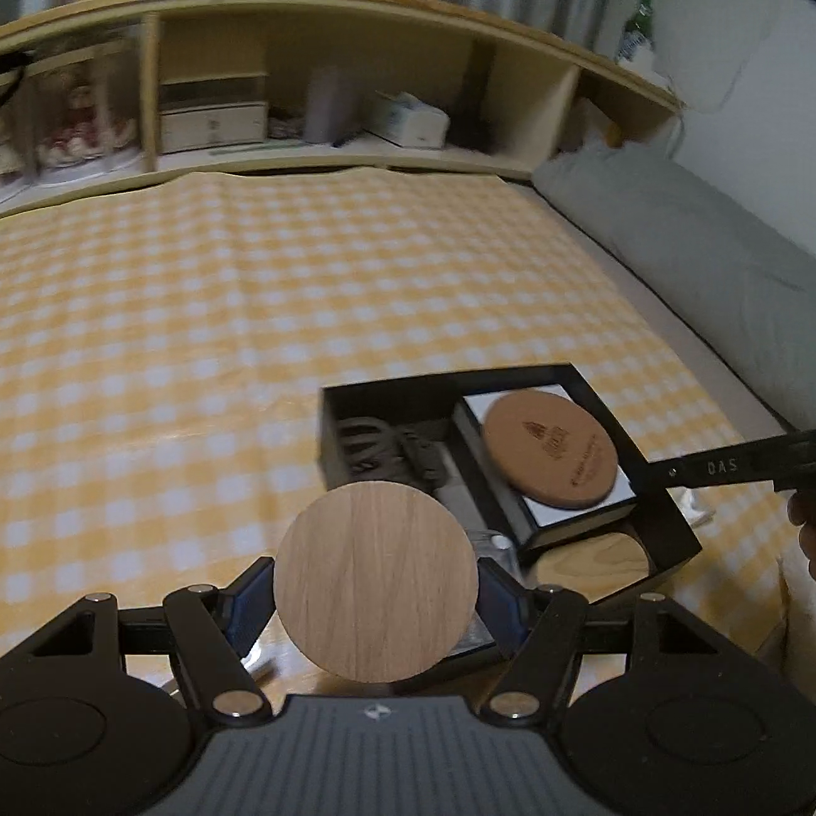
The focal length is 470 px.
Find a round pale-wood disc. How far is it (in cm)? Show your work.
Pixel: (377, 583)
Endpoints: (273, 582), (477, 582)
Apparent size = 477 − 273 = 204 px
Actual size ≈ 5.9 cm
Depth = focal length × actual size / apparent size = 470 × 5.9 / 204 = 13.6 cm
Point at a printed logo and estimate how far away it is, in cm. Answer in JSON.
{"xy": [553, 437], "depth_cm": 28.6}
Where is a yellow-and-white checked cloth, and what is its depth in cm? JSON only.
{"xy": [138, 352], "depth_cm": 34.7}
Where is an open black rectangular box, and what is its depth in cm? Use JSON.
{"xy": [662, 503], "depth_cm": 26.1}
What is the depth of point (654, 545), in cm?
26.9
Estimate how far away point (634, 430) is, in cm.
38.9
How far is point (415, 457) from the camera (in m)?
0.27
